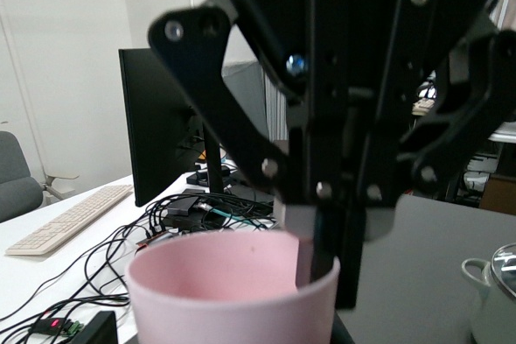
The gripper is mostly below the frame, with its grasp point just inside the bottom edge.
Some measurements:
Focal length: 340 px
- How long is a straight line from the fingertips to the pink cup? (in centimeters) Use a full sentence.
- From the fingertips, the distance to the pink cup comes to 7.1 cm.
